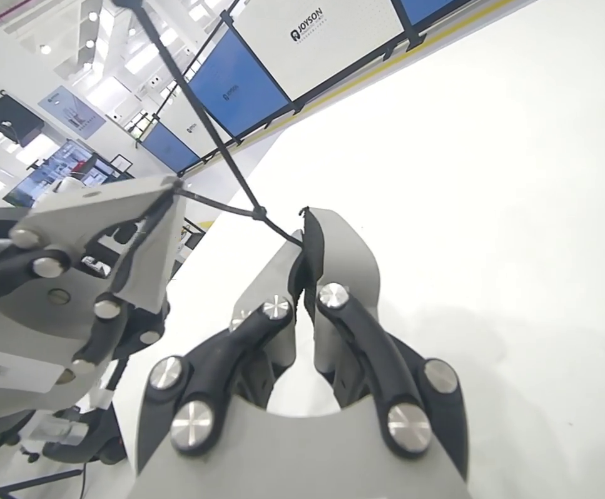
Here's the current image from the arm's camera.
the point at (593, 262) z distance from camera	12.6 cm.
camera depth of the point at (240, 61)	244.3 cm.
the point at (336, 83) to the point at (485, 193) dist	261.2 cm.
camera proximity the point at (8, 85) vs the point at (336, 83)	The point at (336, 83).
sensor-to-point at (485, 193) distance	18.7 cm.
